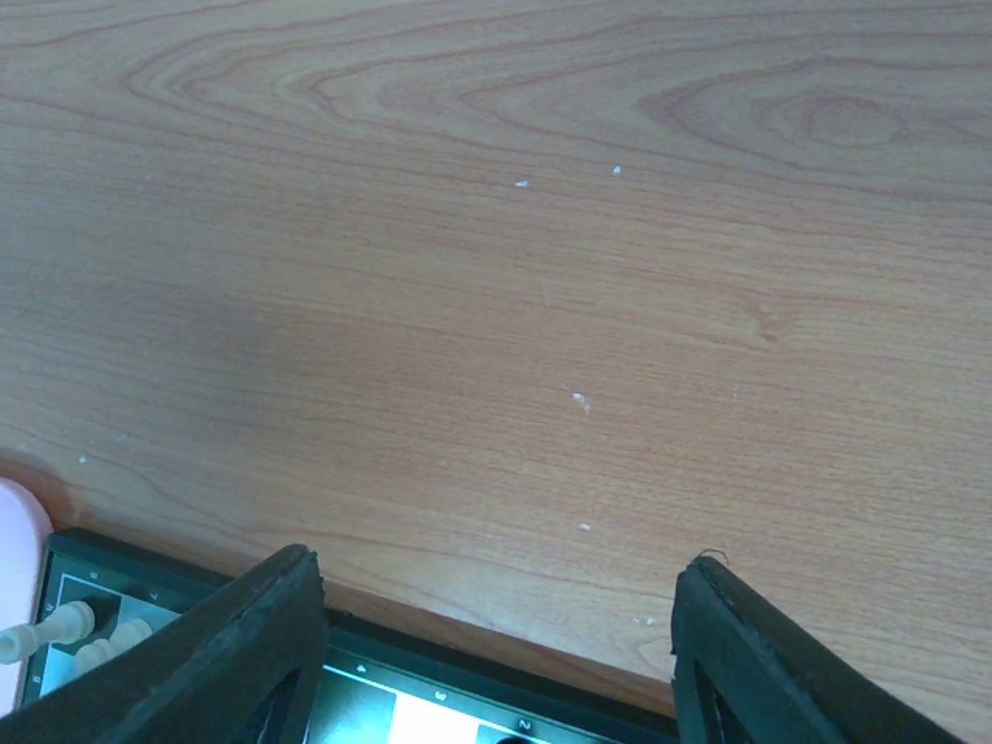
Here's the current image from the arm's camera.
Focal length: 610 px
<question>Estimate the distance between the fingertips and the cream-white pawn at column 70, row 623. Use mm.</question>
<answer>244 mm</answer>
